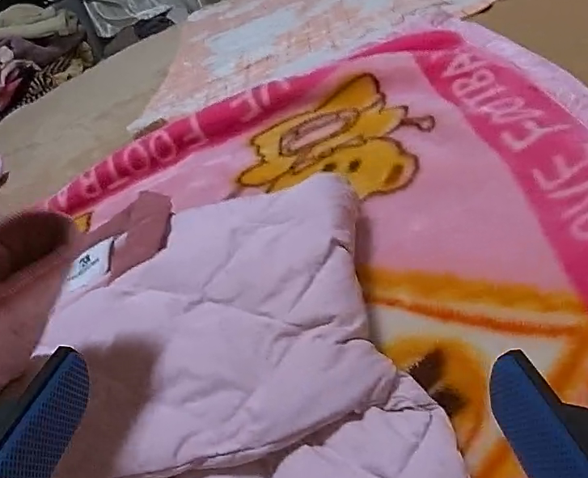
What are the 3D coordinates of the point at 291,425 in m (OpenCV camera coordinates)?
(-0.001, 0.094, 0.237)

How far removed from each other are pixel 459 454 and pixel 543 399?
14.7cm

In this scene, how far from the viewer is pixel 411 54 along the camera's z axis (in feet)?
1.696

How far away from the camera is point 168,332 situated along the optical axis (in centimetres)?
30.8

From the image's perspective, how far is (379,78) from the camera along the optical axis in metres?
0.529

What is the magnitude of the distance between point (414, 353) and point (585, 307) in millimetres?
105

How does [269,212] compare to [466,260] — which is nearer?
[466,260]

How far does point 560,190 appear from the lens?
0.321 metres

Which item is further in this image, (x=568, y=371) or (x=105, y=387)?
(x=105, y=387)

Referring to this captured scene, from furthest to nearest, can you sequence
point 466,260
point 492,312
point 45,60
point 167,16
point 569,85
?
1. point 167,16
2. point 45,60
3. point 569,85
4. point 466,260
5. point 492,312

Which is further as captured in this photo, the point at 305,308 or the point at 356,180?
the point at 356,180

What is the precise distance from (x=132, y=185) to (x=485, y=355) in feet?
1.672

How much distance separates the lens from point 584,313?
0.247 metres

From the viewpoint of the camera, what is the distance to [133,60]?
4.514ft

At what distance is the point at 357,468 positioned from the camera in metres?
0.217

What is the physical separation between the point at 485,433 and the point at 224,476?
0.139 meters

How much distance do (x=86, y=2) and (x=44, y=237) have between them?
261.5cm

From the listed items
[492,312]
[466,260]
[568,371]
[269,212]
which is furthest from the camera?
[269,212]

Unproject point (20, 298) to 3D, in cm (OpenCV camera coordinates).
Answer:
(-14.1, 3.2, 22.9)

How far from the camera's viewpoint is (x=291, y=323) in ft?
0.917

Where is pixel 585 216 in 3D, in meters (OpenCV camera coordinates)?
(0.197, -0.013, 0.294)

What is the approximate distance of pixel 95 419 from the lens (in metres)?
0.274

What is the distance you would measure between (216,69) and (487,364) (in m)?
0.786
